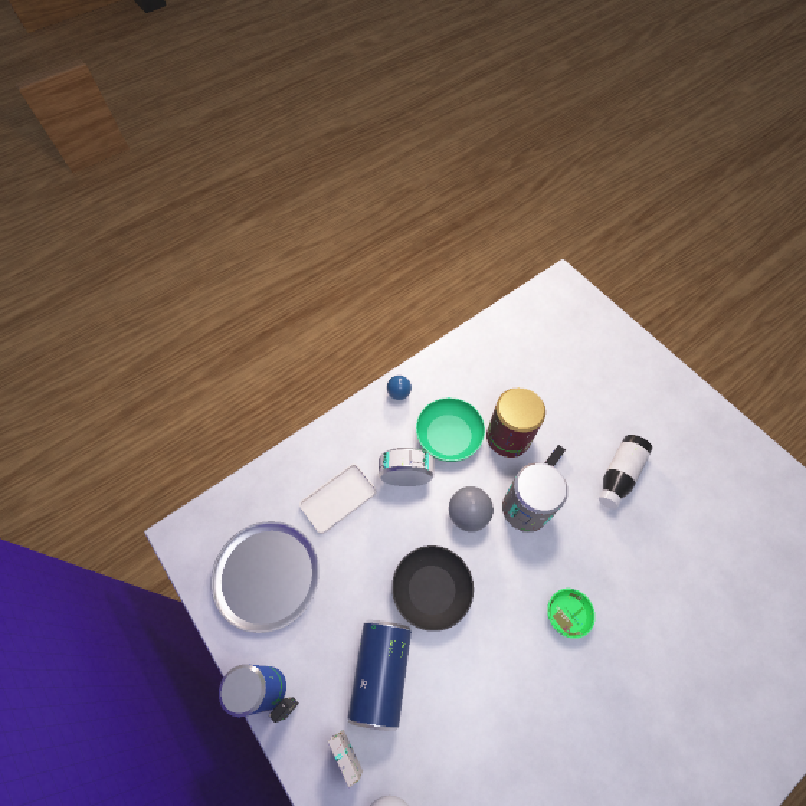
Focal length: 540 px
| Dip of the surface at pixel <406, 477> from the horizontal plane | 89° |
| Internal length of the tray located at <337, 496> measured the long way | 4 inches |
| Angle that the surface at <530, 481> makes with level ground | 0° |
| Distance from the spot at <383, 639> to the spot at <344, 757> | 5 inches |
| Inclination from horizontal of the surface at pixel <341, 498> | 0° |
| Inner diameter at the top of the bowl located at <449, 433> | 4 inches |
